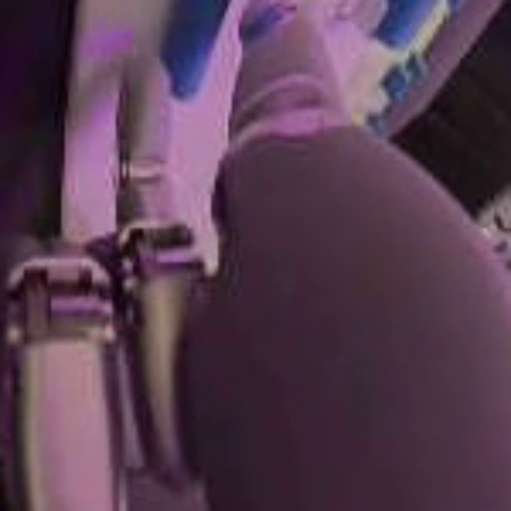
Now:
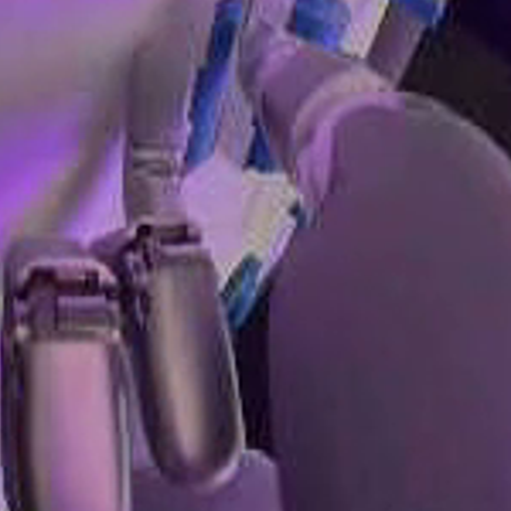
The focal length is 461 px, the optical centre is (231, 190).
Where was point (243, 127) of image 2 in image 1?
[381, 0]
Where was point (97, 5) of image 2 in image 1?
out of view
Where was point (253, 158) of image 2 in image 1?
[381, 29]
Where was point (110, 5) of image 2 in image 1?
out of view
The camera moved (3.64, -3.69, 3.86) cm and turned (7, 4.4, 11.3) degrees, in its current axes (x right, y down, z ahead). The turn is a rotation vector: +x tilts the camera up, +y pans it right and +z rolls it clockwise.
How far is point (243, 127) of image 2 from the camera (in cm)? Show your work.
Match in image 1: (381, 0)
Lens distortion: too large to triangulate
Depth by eye ≈ 17.3 cm
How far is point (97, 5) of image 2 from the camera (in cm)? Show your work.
Match in image 1: out of view, so can't triangulate
Depth by eye ≈ 10.0 cm
